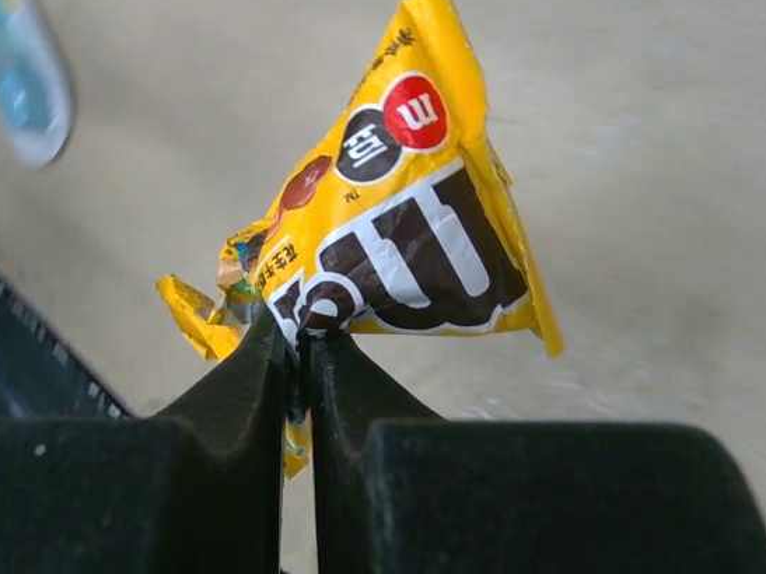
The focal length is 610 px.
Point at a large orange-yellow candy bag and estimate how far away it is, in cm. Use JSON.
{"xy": [395, 255], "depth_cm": 10.2}
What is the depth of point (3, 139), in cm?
38.9
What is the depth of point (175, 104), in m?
0.296
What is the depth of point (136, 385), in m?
0.336
